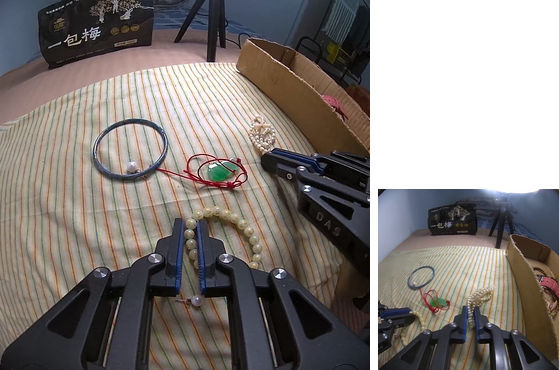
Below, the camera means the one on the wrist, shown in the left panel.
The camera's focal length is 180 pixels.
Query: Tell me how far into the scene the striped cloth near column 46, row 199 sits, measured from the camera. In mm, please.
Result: 116
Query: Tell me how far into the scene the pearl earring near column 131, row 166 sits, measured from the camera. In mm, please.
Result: 137
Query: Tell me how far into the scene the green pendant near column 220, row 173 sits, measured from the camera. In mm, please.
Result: 146
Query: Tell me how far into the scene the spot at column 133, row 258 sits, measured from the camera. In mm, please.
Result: 110
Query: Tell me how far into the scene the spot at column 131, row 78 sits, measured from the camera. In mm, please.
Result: 198
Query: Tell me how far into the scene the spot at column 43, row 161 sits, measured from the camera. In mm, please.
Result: 131
